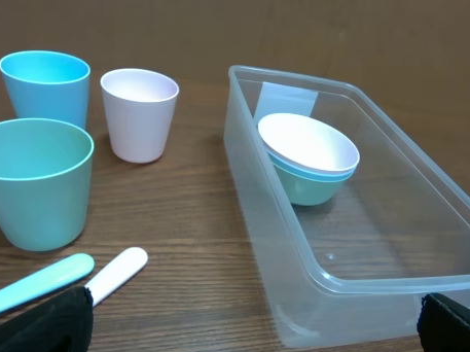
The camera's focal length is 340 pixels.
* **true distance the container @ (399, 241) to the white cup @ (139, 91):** 33.1 cm
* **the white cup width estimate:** 6.4 cm
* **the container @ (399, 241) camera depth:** 36.3 cm
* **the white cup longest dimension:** 10.1 cm
